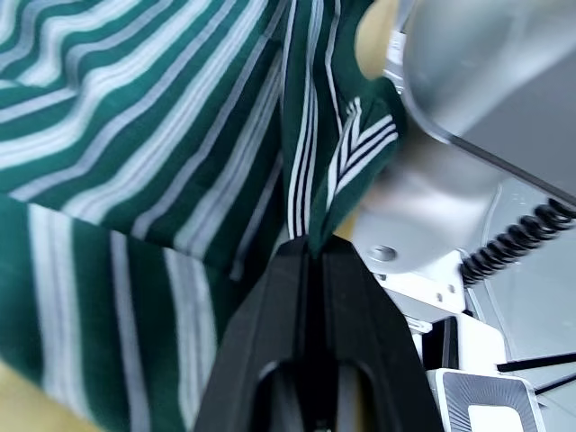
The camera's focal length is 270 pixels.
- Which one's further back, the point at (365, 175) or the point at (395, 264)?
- the point at (395, 264)
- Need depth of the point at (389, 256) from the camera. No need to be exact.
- It's roughly 247 mm from the lens.
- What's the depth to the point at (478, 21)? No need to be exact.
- Maybe 98 mm.
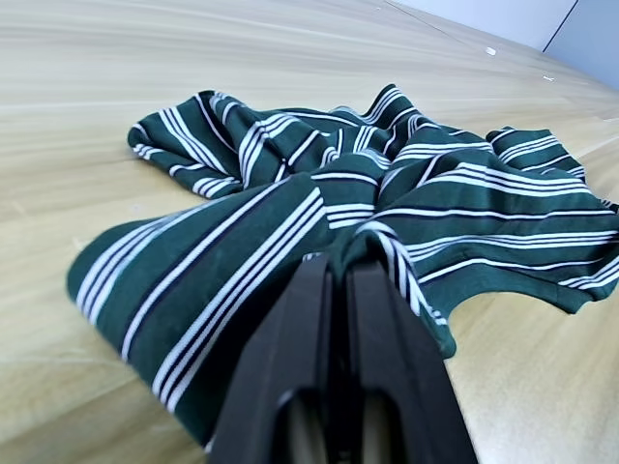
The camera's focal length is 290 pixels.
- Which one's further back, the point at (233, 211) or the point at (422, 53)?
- the point at (422, 53)
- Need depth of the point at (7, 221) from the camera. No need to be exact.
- It's roughly 118 mm from the lens.
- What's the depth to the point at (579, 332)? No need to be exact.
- Maybe 176 mm.
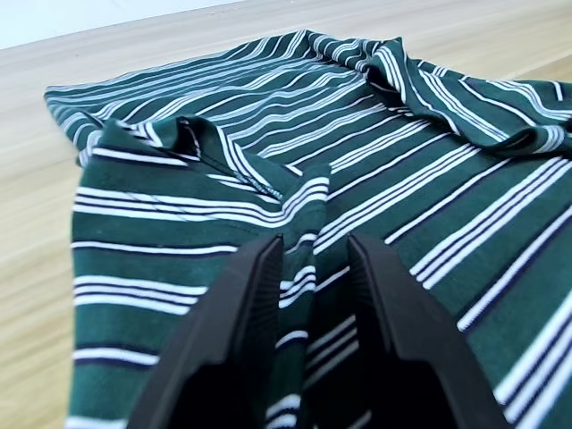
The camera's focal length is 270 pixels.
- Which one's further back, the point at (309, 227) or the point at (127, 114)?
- the point at (127, 114)
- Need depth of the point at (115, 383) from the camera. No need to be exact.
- It's roughly 78 mm from the lens.
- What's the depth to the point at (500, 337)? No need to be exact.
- Maybe 92 mm.
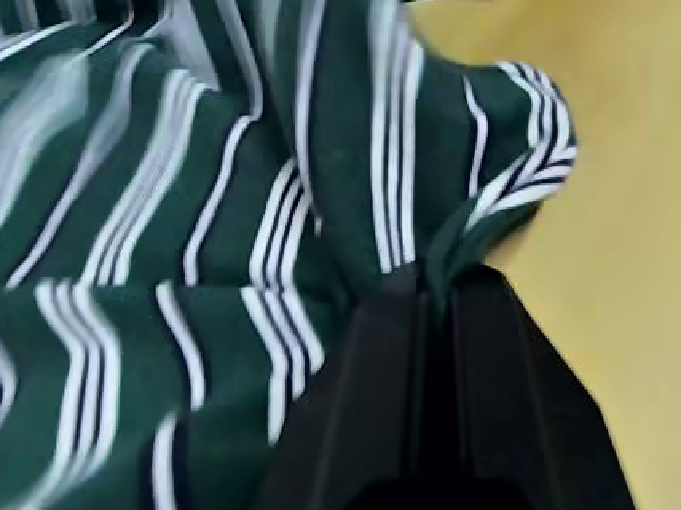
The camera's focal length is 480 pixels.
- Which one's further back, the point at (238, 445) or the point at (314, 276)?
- the point at (314, 276)
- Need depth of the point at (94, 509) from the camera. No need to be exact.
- It's roughly 99 mm from the lens.
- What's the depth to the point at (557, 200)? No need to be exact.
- Maybe 130 mm.
